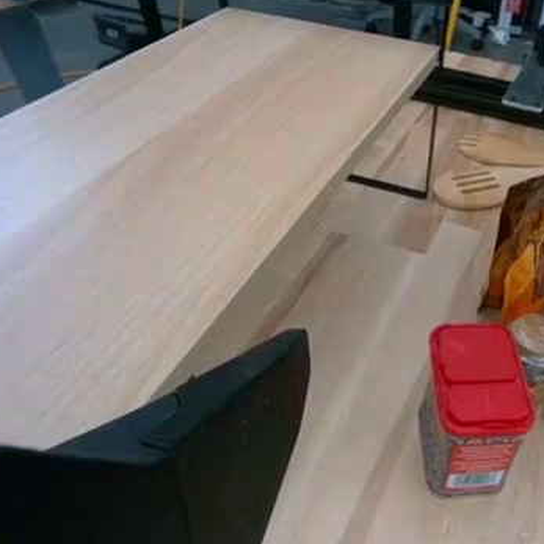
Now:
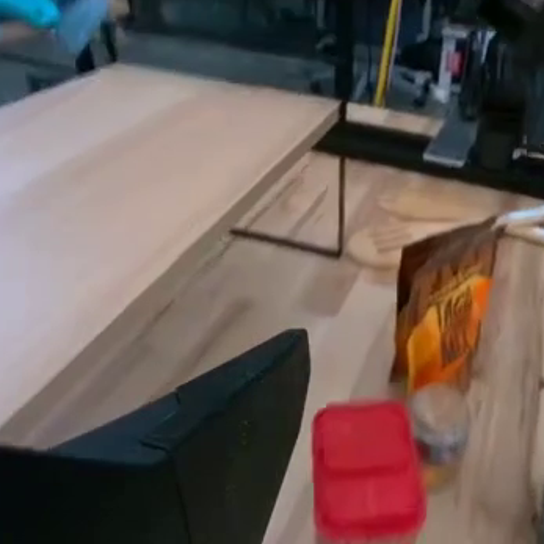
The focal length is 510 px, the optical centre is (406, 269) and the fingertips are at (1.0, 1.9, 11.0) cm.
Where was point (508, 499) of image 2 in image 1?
out of view
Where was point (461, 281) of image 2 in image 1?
out of view
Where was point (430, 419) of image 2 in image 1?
[528, 343]
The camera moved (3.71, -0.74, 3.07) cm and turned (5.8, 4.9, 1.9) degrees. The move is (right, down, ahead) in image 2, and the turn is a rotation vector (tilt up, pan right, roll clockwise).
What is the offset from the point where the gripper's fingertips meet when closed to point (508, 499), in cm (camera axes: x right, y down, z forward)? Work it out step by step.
Same point in image 1: out of view, so can't triangulate
Depth by eye ≈ 30.8 cm
Right of the camera = (x - centre x) * depth / focal length = (508 - 406) * 30.8 / 510 = 6.2 cm
Down from the camera = (y - centre y) * depth / focal length = (499 - 269) * 30.8 / 510 = 13.9 cm
Offset = (right, down, depth) - fingertips = (6.2, 13.9, 30.8) - (1.0, 1.9, 11.0) = (5.2, 12.0, 19.8) cm
Would the fingertips close on that exact spot? no
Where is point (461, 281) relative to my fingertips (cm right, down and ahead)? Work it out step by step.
Same point in image 1: out of view, so can't triangulate
Depth by eye ≈ 31.9 cm
Right of the camera = (x - centre x) * depth / focal length = (461 - 406) * 31.9 / 510 = 3.4 cm
Down from the camera = (y - centre y) * depth / focal length = (281 - 269) * 31.9 / 510 = 0.8 cm
Offset = (right, down, depth) - fingertips = (3.4, 0.8, 31.9) - (1.0, 1.9, 11.0) = (2.4, -1.1, 20.9) cm
Would the fingertips close on that exact spot? no
